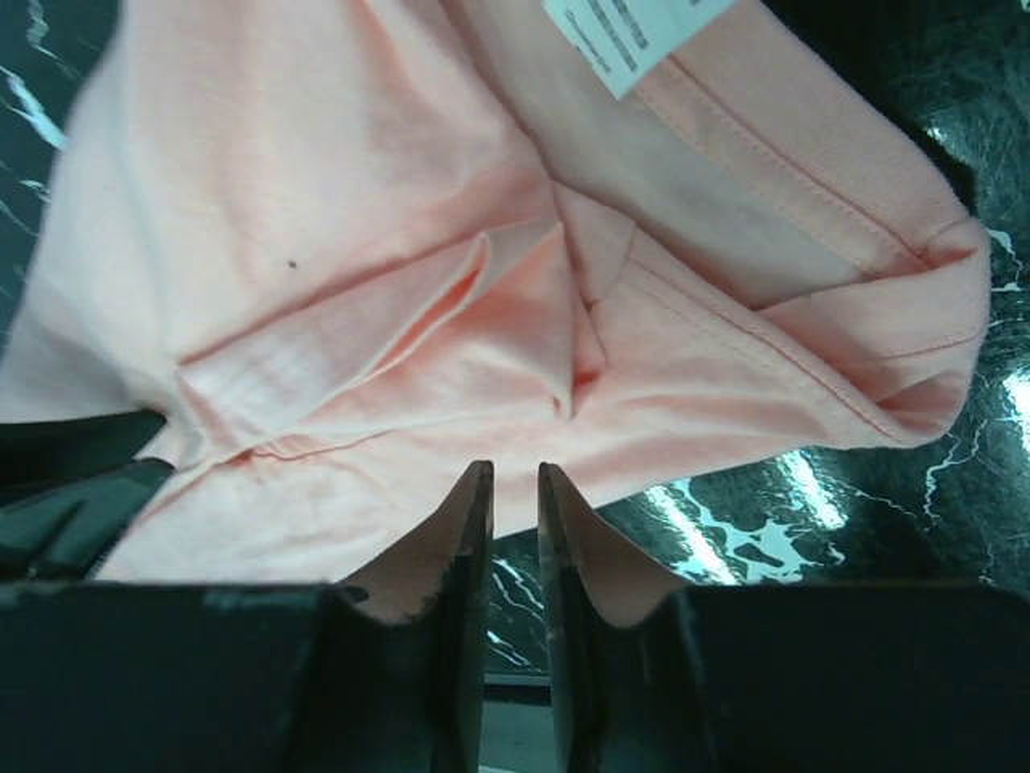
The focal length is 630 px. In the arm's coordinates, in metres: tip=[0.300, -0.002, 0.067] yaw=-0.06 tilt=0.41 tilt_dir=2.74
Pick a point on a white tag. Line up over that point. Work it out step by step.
White tag: at (623, 36)
Spot straight below the gripper: (573, 364)
Offset right in the picture ~ 0.006 m
Offset up in the picture ~ 0.084 m
Picture right, in the arm's axes = (cos(yaw), sin(yaw)) = (cos(-0.06), sin(-0.06)) = (0.998, -0.060)
Picture up, in the arm's axes = (-sin(yaw), cos(yaw)) = (0.060, 0.998)
Move = offset right * picture right + offset up * picture up = 0.006 * (0.998, -0.060) + 0.084 * (0.060, 0.998) = (0.011, 0.083) m
Goal = tip + move = (0.300, -0.002) + (0.011, 0.083) = (0.311, 0.081) m
Distance to move = sqrt(0.011**2 + 0.083**2) = 0.084 m
Lined up before moving (within 0.02 m)? 0.084 >= 0.02, so no
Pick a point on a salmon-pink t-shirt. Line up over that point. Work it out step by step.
Salmon-pink t-shirt: at (362, 237)
Spot straight below the gripper: (573, 364)
Offset right in the picture ~ -0.064 m
Offset up in the picture ~ 0.027 m
Picture right, in the arm's axes = (cos(yaw), sin(yaw)) = (cos(-0.06), sin(-0.06)) = (0.998, -0.060)
Picture up, in the arm's axes = (-sin(yaw), cos(yaw)) = (0.060, 0.998)
Move = offset right * picture right + offset up * picture up = -0.064 * (0.998, -0.060) + 0.027 * (0.060, 0.998) = (-0.062, 0.031) m
Goal = tip + move = (0.300, -0.002) + (-0.062, 0.031) = (0.238, 0.029) m
Distance to move = sqrt((-0.062)**2 + 0.031**2) = 0.069 m
Lined up before moving (within 0.02 m)? 0.069 >= 0.02, so no
